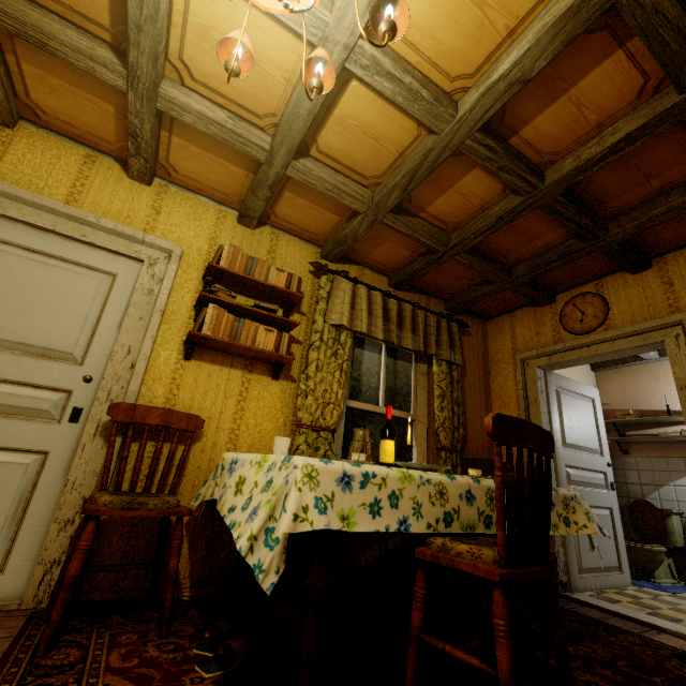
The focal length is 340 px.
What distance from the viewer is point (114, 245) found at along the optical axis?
2.48 metres

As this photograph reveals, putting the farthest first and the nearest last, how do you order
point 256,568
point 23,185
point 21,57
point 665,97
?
point 23,185 > point 21,57 > point 665,97 > point 256,568

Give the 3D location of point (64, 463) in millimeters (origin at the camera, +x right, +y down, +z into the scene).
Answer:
(-1682, 729, 2074)

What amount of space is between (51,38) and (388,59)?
5.82ft

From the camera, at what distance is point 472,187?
2.58 m

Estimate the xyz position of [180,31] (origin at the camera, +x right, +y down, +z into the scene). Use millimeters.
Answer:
(-862, -1653, 1820)

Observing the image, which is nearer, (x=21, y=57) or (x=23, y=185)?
(x=21, y=57)

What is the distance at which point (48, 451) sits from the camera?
205 cm

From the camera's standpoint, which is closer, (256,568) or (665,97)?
(256,568)

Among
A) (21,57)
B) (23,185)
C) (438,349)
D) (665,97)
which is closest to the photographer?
(665,97)

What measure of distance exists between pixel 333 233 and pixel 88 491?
267 cm

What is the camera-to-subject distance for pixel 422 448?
341 cm

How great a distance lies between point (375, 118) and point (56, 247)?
7.54 ft

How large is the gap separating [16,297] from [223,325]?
125 centimetres

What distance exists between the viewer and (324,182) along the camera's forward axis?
2533 mm

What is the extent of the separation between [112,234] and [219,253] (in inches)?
29.3

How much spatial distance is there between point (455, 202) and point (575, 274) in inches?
66.6

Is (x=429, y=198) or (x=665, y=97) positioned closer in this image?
(x=665, y=97)

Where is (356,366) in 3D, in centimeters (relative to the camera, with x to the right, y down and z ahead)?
(13, 23, 336)

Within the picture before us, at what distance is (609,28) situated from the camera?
164 cm

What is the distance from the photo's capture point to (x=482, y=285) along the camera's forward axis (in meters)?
3.74

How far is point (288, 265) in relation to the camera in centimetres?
320

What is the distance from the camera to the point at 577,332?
3492 mm
